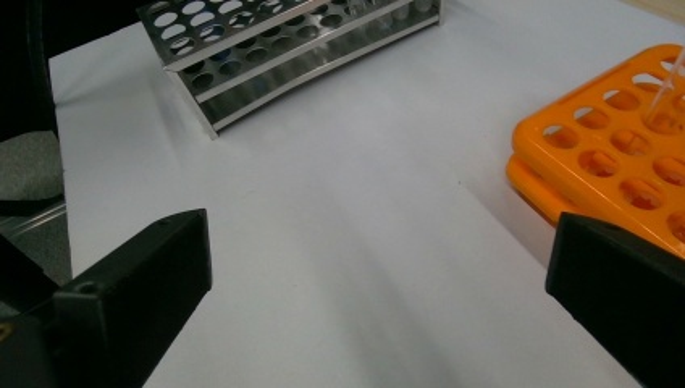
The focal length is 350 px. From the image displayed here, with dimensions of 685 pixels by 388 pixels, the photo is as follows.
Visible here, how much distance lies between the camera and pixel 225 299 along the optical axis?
21.5 centimetres

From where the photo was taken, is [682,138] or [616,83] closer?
[682,138]

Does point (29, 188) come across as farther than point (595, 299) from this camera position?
Yes

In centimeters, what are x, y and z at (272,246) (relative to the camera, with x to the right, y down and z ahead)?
(-4.5, 3.4, 23.1)

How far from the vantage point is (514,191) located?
225 millimetres

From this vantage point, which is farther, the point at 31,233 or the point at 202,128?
the point at 31,233

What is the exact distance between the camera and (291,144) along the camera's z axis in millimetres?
279

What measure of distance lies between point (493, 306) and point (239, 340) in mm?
143

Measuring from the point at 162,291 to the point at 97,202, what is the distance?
0.846 feet

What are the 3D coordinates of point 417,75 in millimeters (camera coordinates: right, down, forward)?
(66, -103, 302)

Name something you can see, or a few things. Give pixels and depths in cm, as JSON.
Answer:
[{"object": "orange rack", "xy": [614, 138], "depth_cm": 18.1}]

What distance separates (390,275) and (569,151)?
11.6cm

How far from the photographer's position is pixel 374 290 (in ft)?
0.670

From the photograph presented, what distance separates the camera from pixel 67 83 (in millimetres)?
380

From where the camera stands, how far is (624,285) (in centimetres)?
7.0

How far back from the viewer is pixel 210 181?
0.270 metres

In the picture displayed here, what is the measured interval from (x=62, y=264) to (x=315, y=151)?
1200 mm

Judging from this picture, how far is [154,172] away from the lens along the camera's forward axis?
28.5 centimetres
